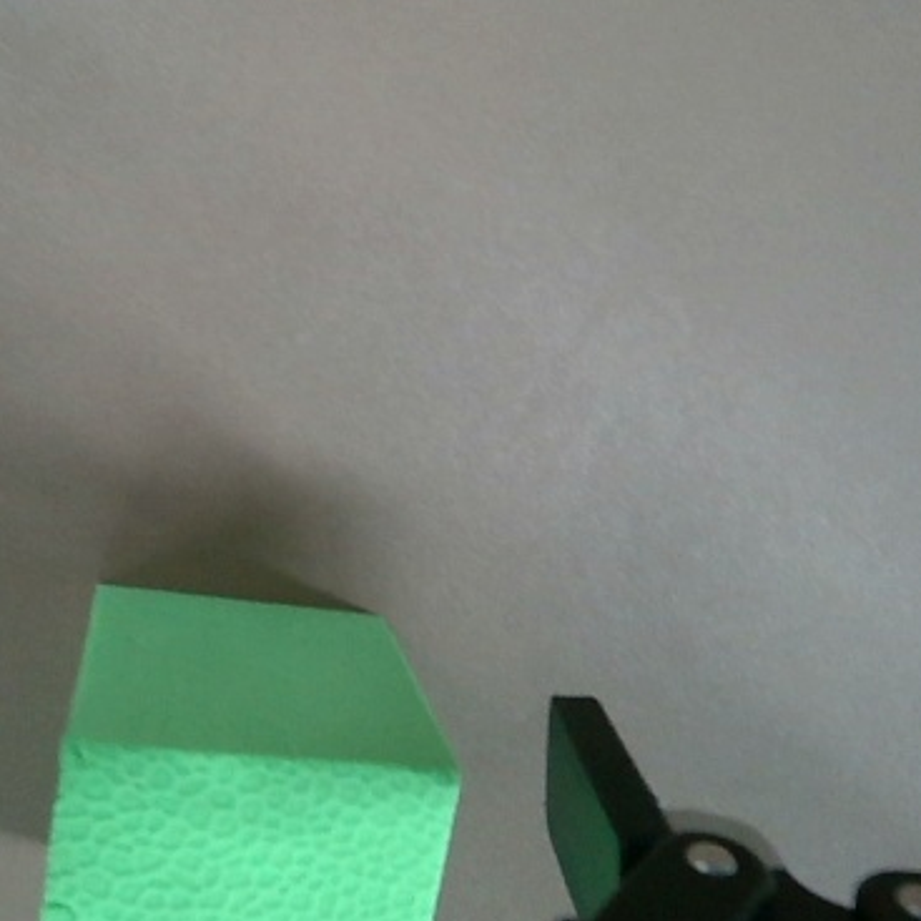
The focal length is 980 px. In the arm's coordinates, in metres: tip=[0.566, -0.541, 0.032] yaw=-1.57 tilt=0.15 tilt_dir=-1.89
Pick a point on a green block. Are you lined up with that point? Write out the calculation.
Green block: pixel (252, 779)
Where the gripper would land: (263, 752)
Offset right in the picture ≈ -0.003 m
Offset up in the picture ≈ 0.010 m (measured parallel to the ground, though from here the point appears below the landing spot)
Picture right, in the arm's axes = (cos(yaw), sin(yaw)) = (cos(-1.57), sin(-1.57)) = (0.001, -1.000)
Picture up, in the arm's axes = (-sin(yaw), cos(yaw)) = (1.000, 0.001)
Move = offset right × picture right + offset up × picture up = -0.003 × (0.001, -1.000) + 0.010 × (1.000, 0.001) = (0.010, 0.003) m
Goal = tip + move = (0.566, -0.541) + (0.010, 0.003) = (0.576, -0.538) m
Distance to move = √(0.010² + 0.003²) = 0.010 m
Lined up (within 0.02 m)? 0.010 < 0.02, so yes
